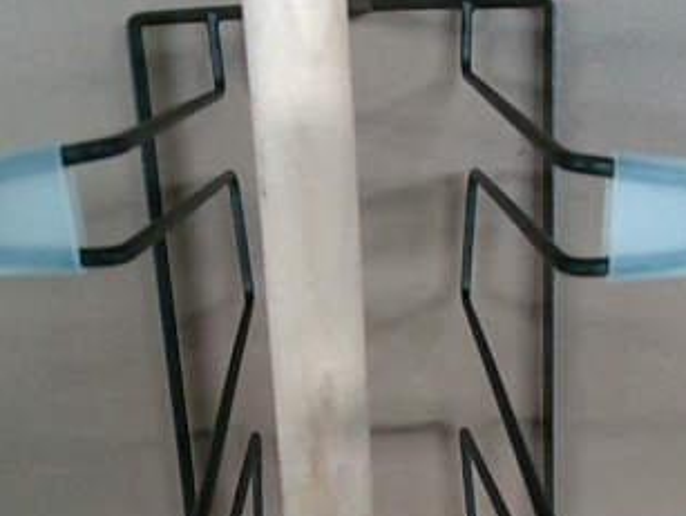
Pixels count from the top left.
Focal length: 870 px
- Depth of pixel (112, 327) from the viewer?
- 0.304 m
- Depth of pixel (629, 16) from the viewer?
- 0.275 m
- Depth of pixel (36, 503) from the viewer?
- 0.318 m
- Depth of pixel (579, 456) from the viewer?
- 0.304 m
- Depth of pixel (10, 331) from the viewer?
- 0.305 m
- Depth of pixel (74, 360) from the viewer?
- 0.306 m
